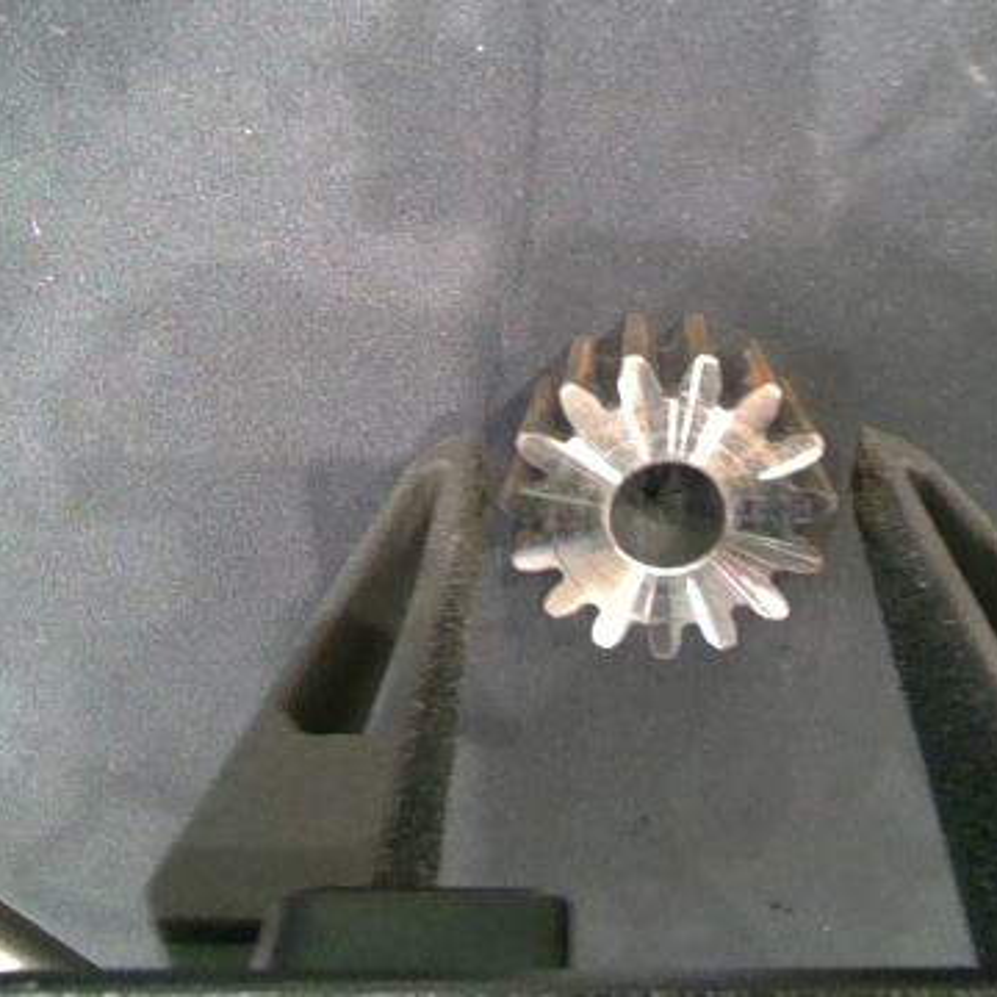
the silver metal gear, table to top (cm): 3
